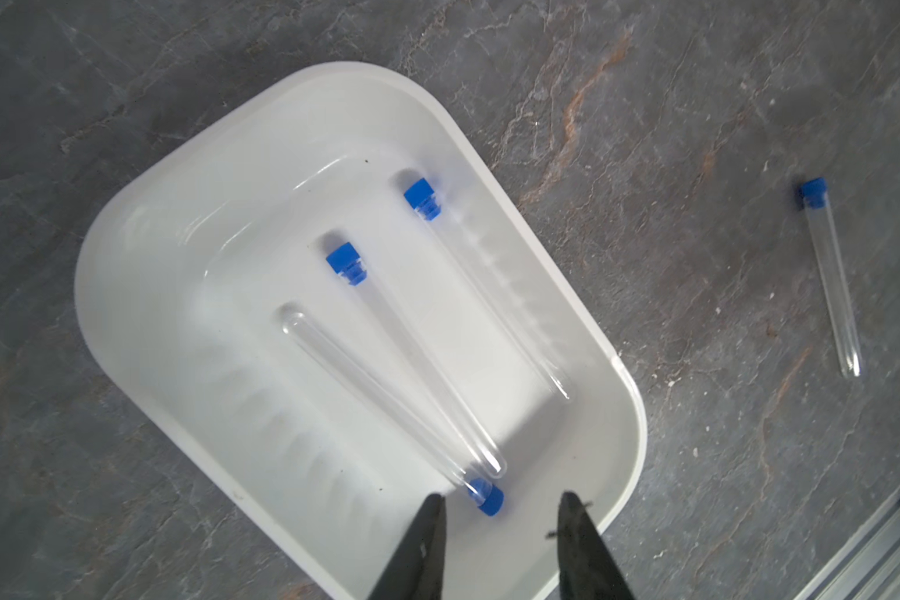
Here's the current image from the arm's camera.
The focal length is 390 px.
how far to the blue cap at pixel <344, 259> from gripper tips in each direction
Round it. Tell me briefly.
0.08 m to the left, 0.01 m up and 0.14 m forward, gripper frame.
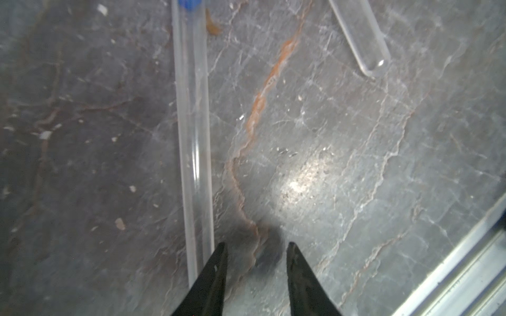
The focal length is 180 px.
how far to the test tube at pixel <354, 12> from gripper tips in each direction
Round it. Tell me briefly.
0.05 m to the right, 0.11 m up and 0.06 m forward, gripper frame.
